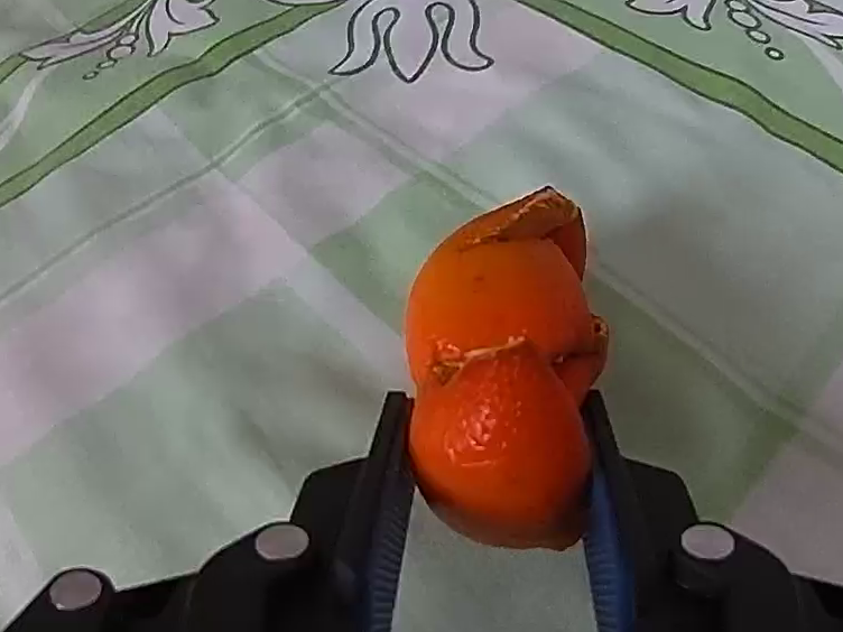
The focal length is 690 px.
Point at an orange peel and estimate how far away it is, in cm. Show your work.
Location: (491, 294)
Opposite edges: (408, 368), (603, 368)
Apparent span = 603 − 408 = 195 px
Actual span ≈ 3.4 cm
Distance = focal length × actual span ÷ apparent span = 690 × 3.4 ÷ 195 = 12.0 cm
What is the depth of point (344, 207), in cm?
18.9
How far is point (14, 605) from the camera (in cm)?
11.2
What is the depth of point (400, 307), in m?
0.166
